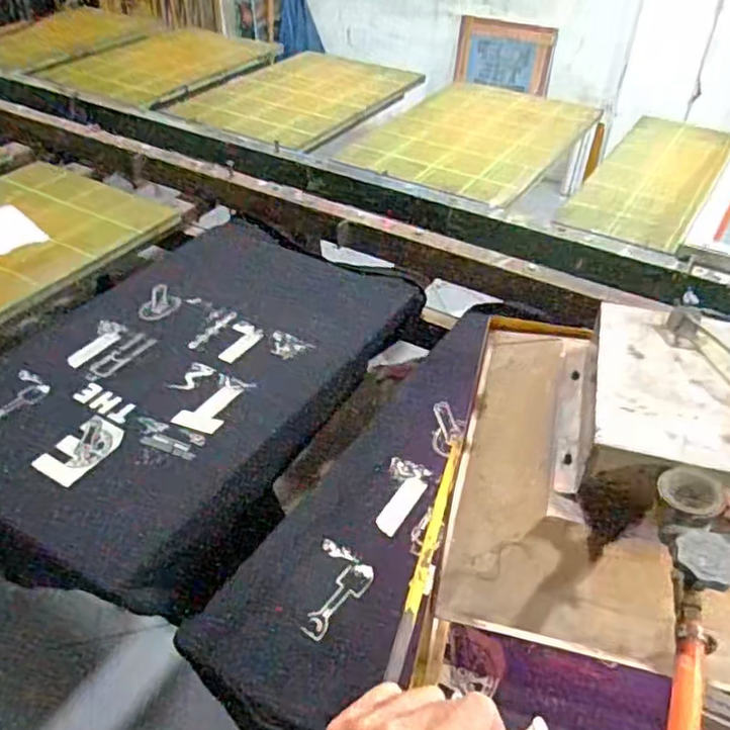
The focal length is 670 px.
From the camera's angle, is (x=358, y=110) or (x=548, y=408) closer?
(x=548, y=408)

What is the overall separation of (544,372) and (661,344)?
145 mm

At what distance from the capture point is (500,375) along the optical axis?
2.604ft

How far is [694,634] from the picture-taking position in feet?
1.449

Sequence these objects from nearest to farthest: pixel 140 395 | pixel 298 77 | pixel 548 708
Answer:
pixel 548 708
pixel 140 395
pixel 298 77

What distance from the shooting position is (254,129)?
1476 millimetres

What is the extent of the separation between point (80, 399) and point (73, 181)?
71.5 cm

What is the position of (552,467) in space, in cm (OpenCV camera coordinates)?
(17.4, 9.5, 62.6)

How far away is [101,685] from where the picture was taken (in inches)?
58.54

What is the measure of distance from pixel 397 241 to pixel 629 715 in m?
0.754

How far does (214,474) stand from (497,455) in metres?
0.330

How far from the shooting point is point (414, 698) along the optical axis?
363mm

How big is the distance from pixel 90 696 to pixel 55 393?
3.141ft

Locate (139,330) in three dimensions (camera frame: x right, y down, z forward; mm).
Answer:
(-323, -50, 963)

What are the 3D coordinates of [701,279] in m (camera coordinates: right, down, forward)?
(0.501, -0.127, 1.003)

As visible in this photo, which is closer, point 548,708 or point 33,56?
point 548,708

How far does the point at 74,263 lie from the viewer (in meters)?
1.148

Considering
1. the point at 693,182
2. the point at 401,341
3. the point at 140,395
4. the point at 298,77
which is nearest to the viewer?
the point at 140,395

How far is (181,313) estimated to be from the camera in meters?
0.990

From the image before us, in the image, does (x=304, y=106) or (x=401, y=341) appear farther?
(x=304, y=106)

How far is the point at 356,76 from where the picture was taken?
1.752 m

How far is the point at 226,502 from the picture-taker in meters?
0.771

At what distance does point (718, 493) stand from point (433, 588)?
24.3 cm
